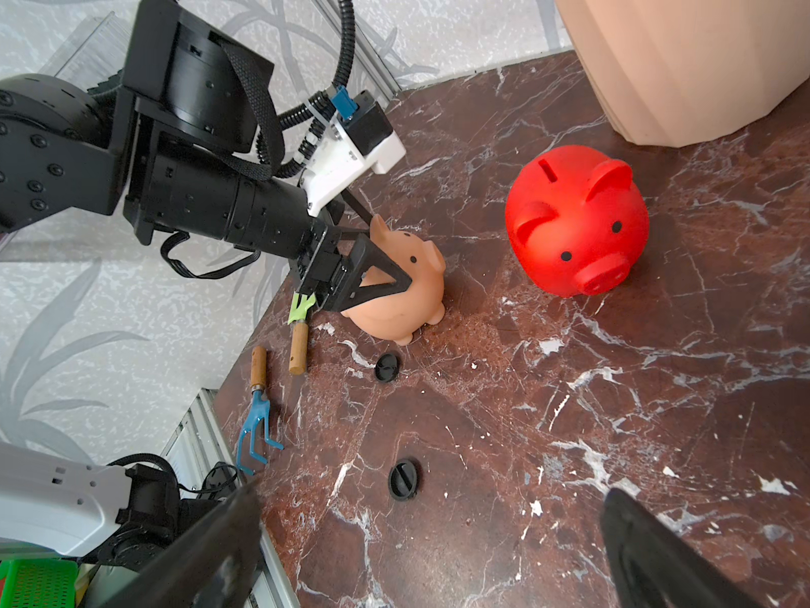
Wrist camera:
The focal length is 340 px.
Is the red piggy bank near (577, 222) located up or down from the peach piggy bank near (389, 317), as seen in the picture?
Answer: Up.
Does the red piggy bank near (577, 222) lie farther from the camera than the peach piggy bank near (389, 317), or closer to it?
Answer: Closer.
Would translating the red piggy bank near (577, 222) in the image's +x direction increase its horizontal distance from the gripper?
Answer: Yes.
